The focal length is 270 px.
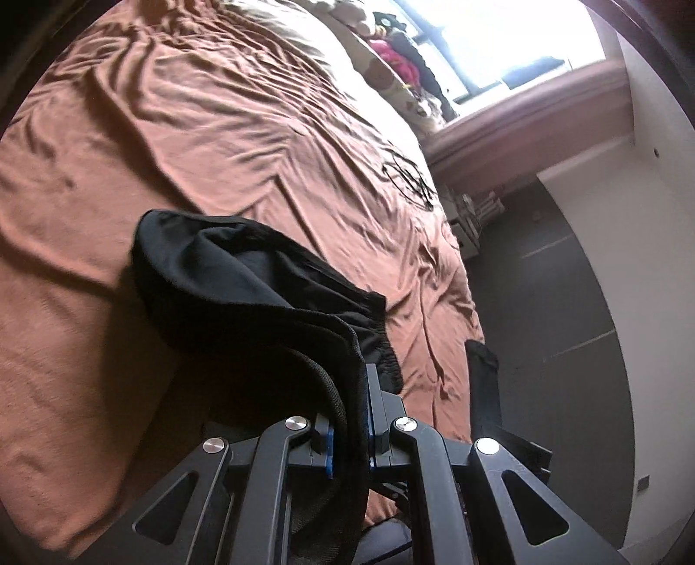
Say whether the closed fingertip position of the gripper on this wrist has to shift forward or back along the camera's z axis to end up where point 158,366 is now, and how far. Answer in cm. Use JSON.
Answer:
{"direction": "forward", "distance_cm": 3.1}

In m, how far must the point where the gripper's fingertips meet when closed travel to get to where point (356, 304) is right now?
0.184

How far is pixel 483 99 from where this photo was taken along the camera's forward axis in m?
1.636

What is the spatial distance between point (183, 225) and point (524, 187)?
7.456 feet

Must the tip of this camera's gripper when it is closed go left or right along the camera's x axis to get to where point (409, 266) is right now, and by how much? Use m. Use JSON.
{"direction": "right", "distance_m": 0.131}

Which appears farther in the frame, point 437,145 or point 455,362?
point 437,145

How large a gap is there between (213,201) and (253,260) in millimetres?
83

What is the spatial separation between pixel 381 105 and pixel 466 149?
2.376ft

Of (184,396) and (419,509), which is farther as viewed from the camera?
(184,396)

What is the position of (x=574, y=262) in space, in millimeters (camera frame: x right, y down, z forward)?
(1461, -252, 1265)

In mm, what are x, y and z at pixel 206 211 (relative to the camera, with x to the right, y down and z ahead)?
(-146, -93, 238)

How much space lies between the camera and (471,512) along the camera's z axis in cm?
5.1

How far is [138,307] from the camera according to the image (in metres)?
0.163

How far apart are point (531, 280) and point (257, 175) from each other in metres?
1.752

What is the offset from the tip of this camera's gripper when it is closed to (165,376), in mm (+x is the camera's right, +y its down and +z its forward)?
(-138, 22, 33)

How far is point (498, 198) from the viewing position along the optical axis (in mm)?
1655

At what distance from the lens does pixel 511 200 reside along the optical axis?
1707 mm

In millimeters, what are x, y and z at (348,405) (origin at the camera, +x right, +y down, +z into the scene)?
(0, 36, 89)

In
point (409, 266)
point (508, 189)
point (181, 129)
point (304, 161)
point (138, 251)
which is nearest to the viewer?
point (138, 251)

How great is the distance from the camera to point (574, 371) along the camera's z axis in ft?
3.589

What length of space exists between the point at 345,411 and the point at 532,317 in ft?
5.716

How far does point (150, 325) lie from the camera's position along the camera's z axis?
0.167 meters

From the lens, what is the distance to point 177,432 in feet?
0.501

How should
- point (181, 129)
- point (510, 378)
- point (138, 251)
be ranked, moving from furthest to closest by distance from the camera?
point (510, 378) > point (181, 129) > point (138, 251)

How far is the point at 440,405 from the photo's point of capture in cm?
47.0

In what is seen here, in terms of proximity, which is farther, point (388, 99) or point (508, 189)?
point (508, 189)

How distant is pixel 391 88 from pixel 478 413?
5.219 ft
